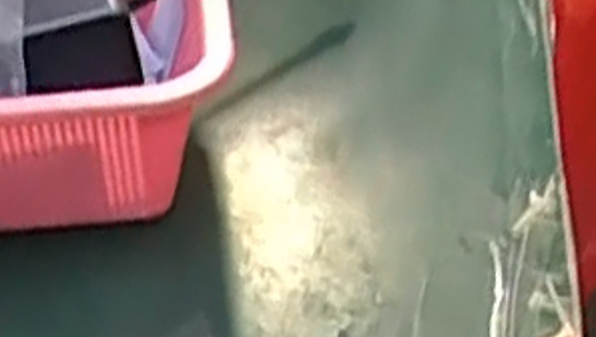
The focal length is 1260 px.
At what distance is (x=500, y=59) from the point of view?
624 mm

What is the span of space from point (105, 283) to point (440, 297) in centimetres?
13.4

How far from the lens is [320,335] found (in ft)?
1.594

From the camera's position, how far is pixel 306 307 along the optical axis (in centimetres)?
49.7

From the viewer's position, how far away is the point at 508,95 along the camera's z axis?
0.623 m

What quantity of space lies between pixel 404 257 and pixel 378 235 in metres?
0.014

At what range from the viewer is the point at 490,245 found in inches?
21.02

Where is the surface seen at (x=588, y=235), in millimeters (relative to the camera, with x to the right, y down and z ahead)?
(340, 80, 1535)

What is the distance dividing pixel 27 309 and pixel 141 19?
19.5cm

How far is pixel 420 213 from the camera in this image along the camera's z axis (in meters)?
0.556

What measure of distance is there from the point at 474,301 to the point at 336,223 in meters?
0.063

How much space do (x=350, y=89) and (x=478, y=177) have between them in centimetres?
9.3

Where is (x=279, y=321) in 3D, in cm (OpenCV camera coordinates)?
(-0.7, 5.9, 48.9)

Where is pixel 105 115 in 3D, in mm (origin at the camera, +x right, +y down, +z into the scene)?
(-73, -20, 475)

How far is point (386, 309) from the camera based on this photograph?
0.491 meters

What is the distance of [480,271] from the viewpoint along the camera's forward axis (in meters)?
0.523

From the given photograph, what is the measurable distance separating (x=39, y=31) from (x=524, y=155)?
8.93 inches

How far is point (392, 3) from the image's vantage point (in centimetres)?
68.3
